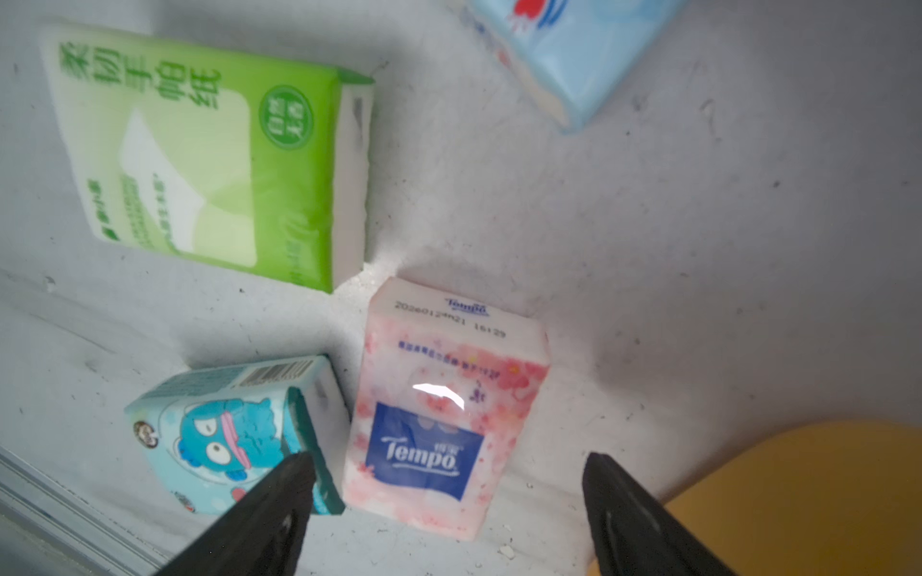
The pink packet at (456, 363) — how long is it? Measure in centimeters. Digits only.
7.3

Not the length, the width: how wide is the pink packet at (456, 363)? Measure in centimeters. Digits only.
4.8

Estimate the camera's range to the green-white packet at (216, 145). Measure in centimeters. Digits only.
7.5

